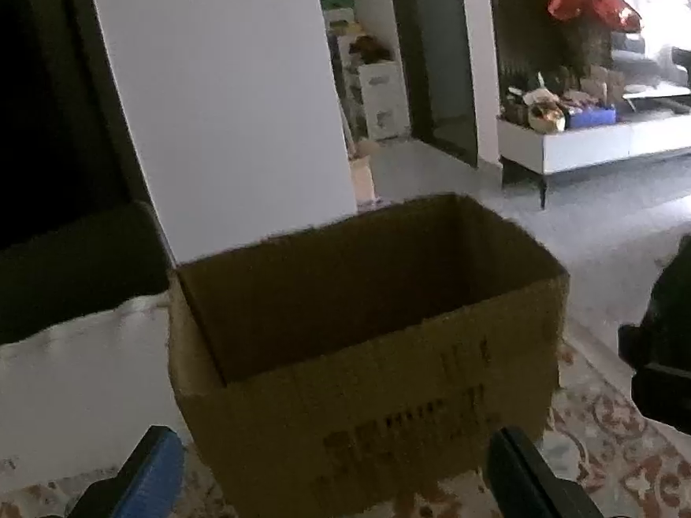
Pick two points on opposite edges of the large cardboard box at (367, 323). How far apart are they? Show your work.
Real size ≈ 20.3 cm
Opposite edges: (338, 223), (417, 489)
Apparent size = √((417 − 338)² + (489 − 223)²) = 277 px
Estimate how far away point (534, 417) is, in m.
0.320
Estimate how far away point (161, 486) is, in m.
0.099
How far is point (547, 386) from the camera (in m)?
0.303
